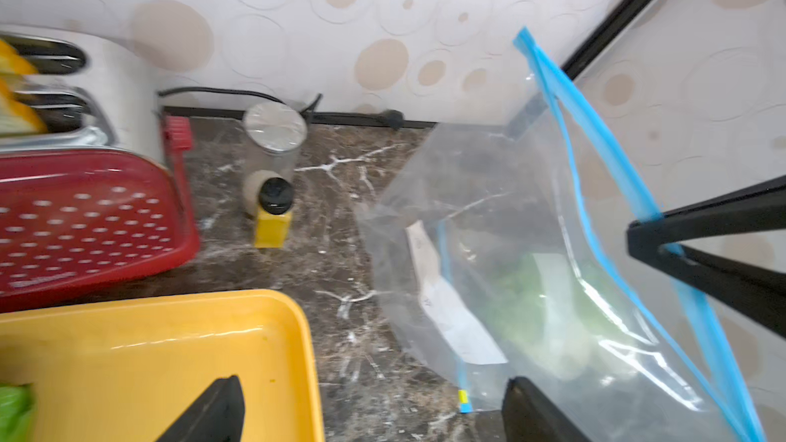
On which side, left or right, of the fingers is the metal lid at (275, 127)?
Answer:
left
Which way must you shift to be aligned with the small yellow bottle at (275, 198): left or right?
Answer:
left
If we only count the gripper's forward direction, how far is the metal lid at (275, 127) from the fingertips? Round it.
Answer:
32 cm
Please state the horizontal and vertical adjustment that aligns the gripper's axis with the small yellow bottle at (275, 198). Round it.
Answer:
11 cm to the left; 8 cm down
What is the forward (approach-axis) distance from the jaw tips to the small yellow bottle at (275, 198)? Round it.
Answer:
30 cm
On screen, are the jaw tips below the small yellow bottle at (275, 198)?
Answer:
yes
